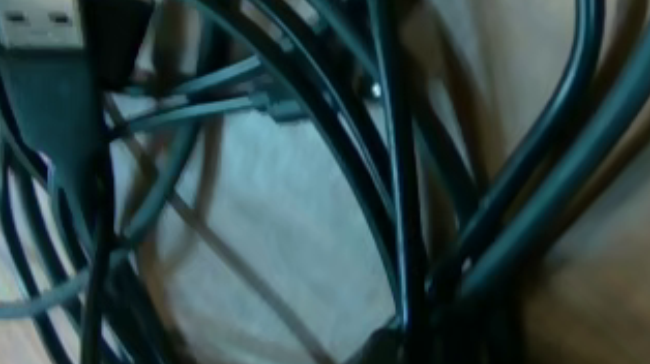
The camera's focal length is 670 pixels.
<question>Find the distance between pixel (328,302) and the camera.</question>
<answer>12.2 cm.</answer>
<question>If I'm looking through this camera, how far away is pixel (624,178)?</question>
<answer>8.0 cm.</answer>
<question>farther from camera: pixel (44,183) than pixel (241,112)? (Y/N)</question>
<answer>Y.</answer>
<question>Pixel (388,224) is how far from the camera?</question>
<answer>9.9 cm.</answer>
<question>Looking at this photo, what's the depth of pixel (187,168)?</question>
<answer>14.2 cm.</answer>
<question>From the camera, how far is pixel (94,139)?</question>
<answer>13.7 cm.</answer>
